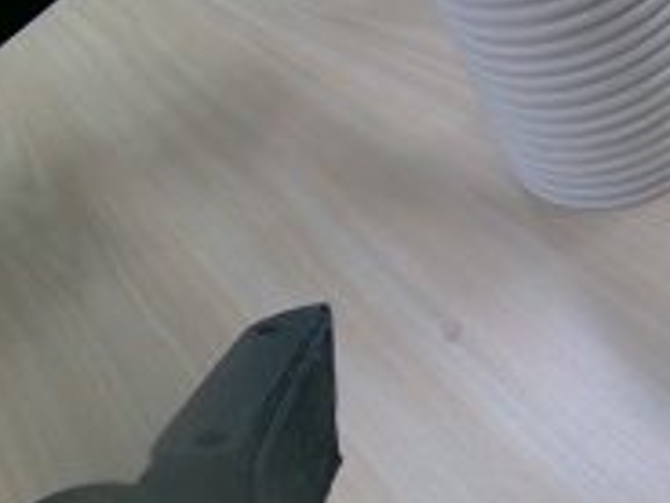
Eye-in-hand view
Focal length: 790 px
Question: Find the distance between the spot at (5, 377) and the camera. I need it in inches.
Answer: About 12.8 inches from the camera.

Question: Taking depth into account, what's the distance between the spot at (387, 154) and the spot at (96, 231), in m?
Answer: roughly 0.137 meters

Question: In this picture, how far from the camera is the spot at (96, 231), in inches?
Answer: Its depth is about 14.0 inches.

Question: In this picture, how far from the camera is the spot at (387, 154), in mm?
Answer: That's 289 millimeters.

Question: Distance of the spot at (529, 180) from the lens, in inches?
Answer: It's roughly 9.2 inches from the lens.

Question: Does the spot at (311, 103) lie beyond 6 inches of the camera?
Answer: yes

